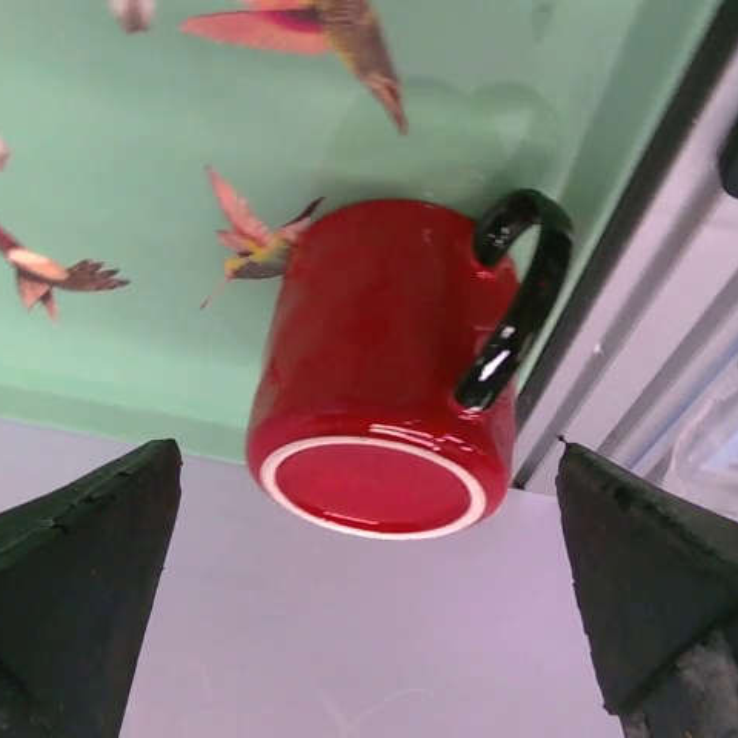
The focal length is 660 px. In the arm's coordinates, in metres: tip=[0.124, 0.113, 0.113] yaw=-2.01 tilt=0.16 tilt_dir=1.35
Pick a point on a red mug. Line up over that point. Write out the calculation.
Red mug: at (382, 385)
Going straight down, the gripper lands at: (418, 181)
Error right in the picture ≈ -0.001 m
Error up in the picture ≈ -0.013 m
Picture right, in the arm's axes = (cos(yaw), sin(yaw)) = (cos(-2.01), sin(-2.01)) = (-0.425, -0.905)
Picture up, in the arm's axes = (-sin(yaw), cos(yaw)) = (0.905, -0.425)
Move = error right × picture right + error up × picture up = -0.001 × (-0.425, -0.905) + (-0.013) × (0.905, -0.425) = (-0.011, 0.006) m
New position = tip + move = (0.124, 0.113) + (-0.011, 0.006) = (0.113, 0.119) m
Distance to move = √((-0.011)² + 0.006²) = 0.013 m
Lined up before moving (within 0.02 m)? 0.013 < 0.02, so yes
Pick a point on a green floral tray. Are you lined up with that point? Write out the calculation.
Green floral tray: at (105, 185)
Going straight down, the gripper lands at: (418, 181)
Error right in the picture ≈ -0.110 m
Error up in the picture ≈ -0.012 m
Picture right, in the arm's axes = (cos(yaw), sin(yaw)) = (cos(-2.01), sin(-2.01)) = (-0.425, -0.905)
Picture up, in the arm's axes = (-sin(yaw), cos(yaw)) = (0.905, -0.425)
Move = error right × picture right + error up × picture up = -0.110 × (-0.425, -0.905) + (-0.012) × (0.905, -0.425) = (0.036, 0.105) m
New position = tip + move = (0.124, 0.113) + (0.036, 0.105) = (0.160, 0.218) m
Distance to move = √(0.036² + 0.105²) = 0.111 m
Lined up (within 0.02 m)? 0.111 ≥ 0.02, so no
